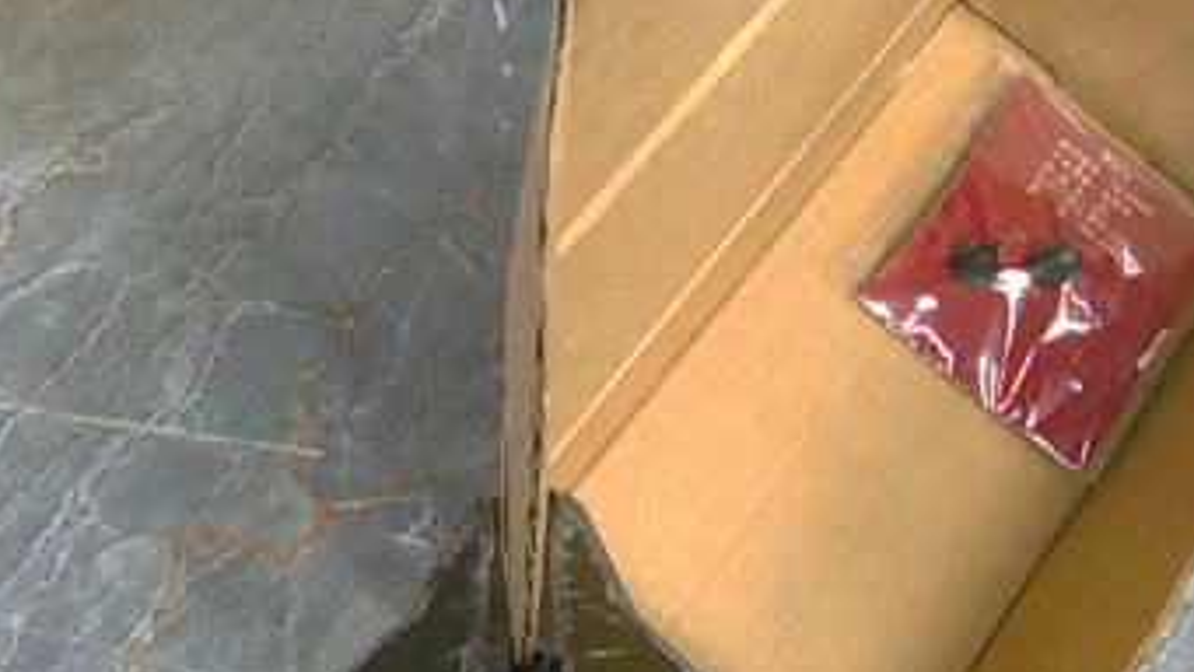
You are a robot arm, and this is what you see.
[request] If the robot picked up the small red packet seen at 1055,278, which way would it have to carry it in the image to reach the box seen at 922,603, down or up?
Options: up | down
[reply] down
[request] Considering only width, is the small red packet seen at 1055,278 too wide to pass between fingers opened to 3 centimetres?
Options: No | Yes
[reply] Yes
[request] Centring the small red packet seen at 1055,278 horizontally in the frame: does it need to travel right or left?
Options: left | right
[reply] left
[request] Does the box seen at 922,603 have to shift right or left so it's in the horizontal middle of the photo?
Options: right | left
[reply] left
